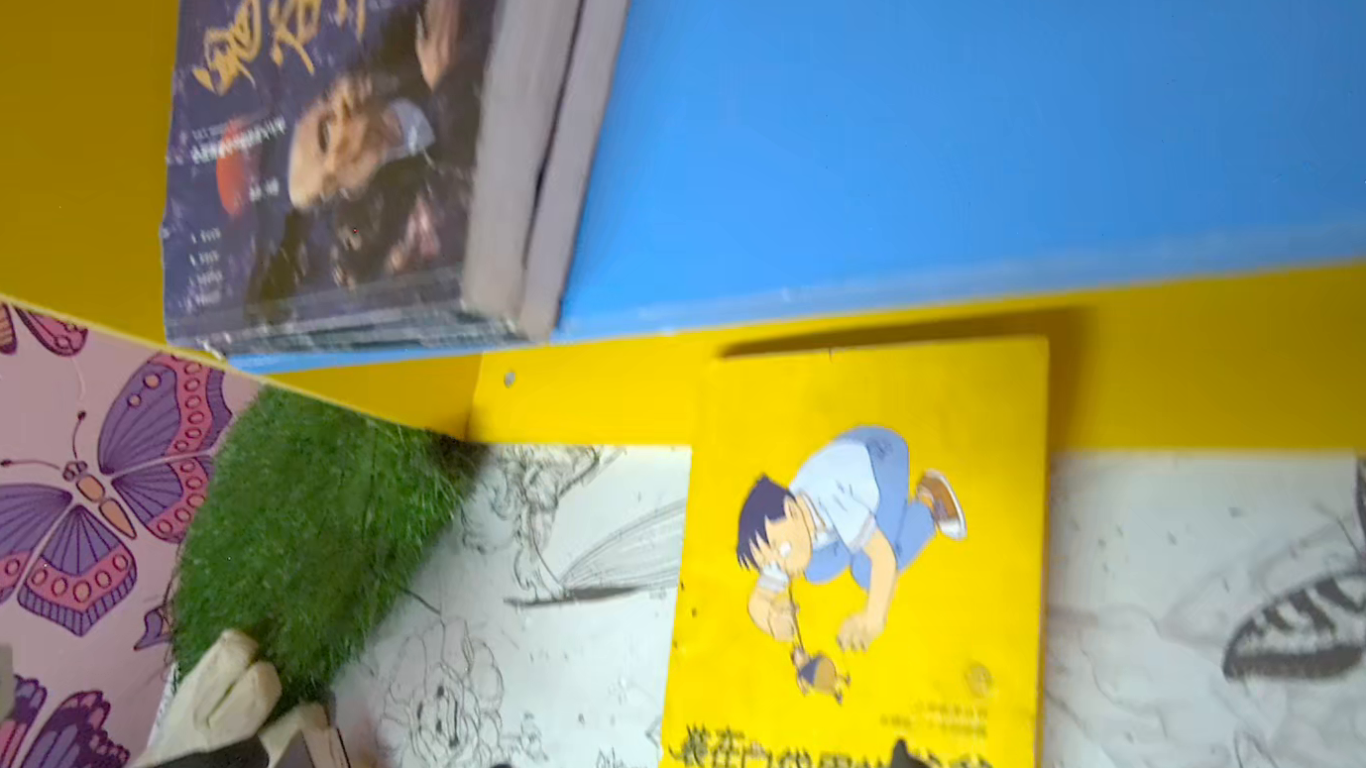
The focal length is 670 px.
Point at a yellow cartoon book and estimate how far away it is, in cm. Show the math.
Position in the image: (859, 599)
Edge pixels: (670, 664), (1038, 686)
Apparent size = √((1038 - 670)² + (686 - 664)²) = 369 px
True size ≈ 14.2 cm
Distance from the camera = focal length · true size / apparent size = 670 · 14.2 / 369 = 25.8 cm
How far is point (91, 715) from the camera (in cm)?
58.9
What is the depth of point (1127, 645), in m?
0.215
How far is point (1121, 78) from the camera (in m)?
0.121
